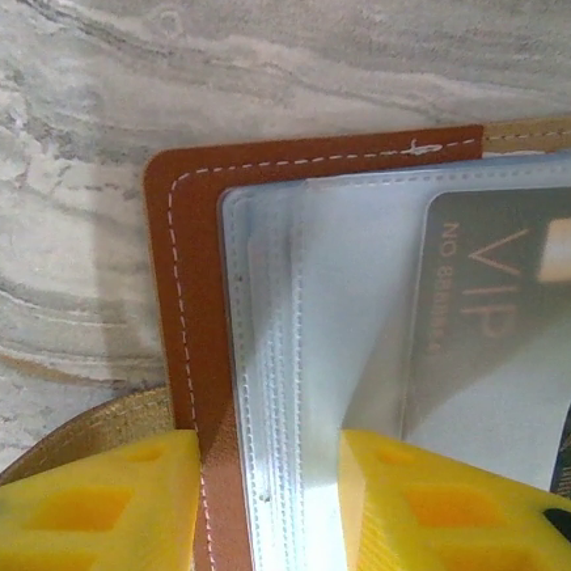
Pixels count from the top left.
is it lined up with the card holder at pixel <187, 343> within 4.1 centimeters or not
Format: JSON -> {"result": true}
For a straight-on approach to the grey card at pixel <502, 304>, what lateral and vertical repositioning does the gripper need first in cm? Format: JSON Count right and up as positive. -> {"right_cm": 4.1, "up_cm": 2.7}
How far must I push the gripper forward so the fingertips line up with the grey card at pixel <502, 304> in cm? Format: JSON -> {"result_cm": 0.9}
